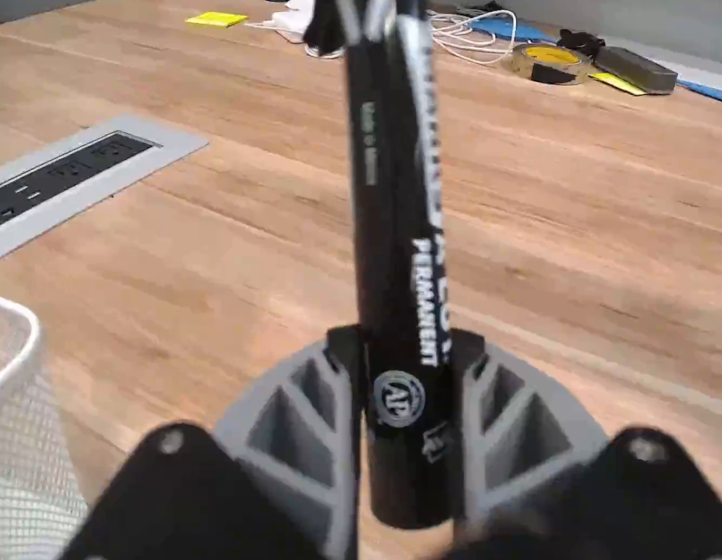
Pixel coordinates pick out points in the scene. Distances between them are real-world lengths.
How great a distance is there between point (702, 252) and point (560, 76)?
37.4cm

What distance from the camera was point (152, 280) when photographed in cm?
33.6

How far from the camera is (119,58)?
0.662 m

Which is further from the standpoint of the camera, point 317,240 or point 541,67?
point 541,67

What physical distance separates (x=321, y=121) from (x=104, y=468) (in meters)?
0.386

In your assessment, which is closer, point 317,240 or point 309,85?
point 317,240

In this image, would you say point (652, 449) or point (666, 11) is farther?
point (666, 11)

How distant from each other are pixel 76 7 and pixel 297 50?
19.87 inches

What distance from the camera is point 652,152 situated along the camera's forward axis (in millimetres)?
507

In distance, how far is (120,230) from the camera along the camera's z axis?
374 millimetres

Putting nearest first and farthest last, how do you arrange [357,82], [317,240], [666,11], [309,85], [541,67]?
[357,82]
[317,240]
[309,85]
[541,67]
[666,11]

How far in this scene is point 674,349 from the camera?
11.84 inches

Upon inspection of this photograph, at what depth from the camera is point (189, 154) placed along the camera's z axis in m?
0.464

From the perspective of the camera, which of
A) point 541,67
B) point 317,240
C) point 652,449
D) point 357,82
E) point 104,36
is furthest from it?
point 104,36

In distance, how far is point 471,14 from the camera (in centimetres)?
94.1

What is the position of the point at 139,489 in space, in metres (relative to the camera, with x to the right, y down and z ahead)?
(-0.030, 0.029, 0.074)

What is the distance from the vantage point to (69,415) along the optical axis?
26.0cm

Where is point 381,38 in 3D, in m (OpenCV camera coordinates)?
(0.004, -0.049, 0.101)

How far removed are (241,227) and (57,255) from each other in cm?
12.3

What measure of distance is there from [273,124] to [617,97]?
45.4cm

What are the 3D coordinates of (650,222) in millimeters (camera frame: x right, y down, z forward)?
(239, -43, 407)

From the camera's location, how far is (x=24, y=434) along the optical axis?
155 mm

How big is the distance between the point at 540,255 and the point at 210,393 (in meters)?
0.236
